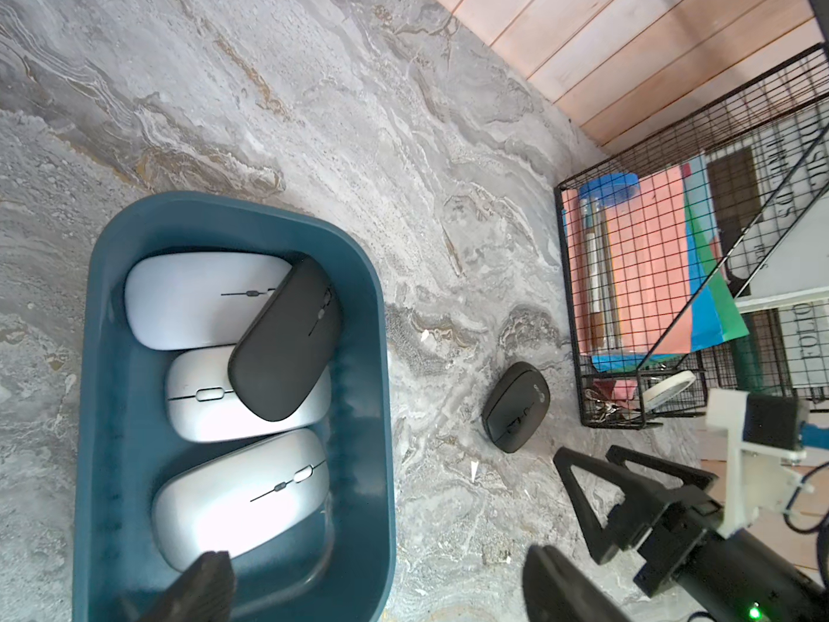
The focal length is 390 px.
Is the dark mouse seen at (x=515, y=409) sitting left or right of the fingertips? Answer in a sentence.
Relative to the gripper, the dark mouse seen at (x=515, y=409) is on the right.
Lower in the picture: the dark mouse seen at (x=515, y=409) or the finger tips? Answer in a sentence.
In the picture, the finger tips appear lower than the dark mouse seen at (x=515, y=409).
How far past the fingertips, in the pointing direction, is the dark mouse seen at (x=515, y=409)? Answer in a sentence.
In the pointing direction, the distance still to close between the jaws and the dark mouse seen at (x=515, y=409) is 25.4 cm.
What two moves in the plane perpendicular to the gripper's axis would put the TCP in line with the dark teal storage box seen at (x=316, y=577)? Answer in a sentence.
The sideways and vertical offset from the gripper's axis to the dark teal storage box seen at (x=316, y=577) is 4.4 cm left and 18.0 cm down.
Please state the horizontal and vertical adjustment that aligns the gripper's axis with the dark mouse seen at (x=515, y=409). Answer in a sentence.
The alignment correction needed for the dark mouse seen at (x=515, y=409) in the gripper's own frame is 13.5 cm right and 14.6 cm down.
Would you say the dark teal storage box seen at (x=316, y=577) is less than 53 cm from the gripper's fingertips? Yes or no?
Yes
